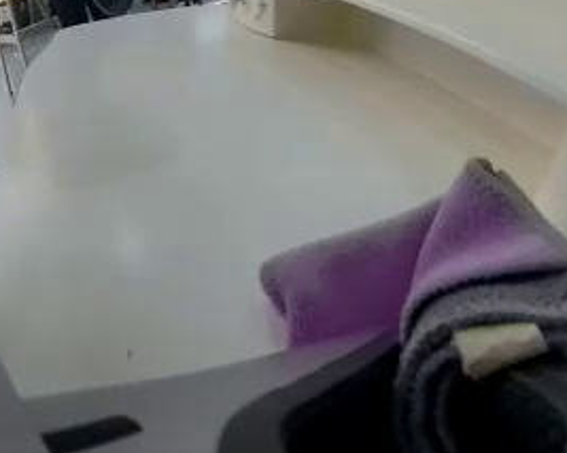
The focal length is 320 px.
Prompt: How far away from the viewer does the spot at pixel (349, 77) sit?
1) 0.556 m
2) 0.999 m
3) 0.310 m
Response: 3

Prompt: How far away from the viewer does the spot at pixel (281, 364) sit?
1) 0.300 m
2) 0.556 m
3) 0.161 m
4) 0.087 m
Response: 4

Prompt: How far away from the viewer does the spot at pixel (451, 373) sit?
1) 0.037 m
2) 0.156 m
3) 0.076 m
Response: 3

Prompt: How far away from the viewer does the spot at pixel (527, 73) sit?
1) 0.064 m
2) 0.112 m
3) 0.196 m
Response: 2

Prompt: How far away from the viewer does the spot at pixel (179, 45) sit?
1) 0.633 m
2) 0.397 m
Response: 2

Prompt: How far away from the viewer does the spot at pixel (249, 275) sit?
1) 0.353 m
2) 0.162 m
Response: 2

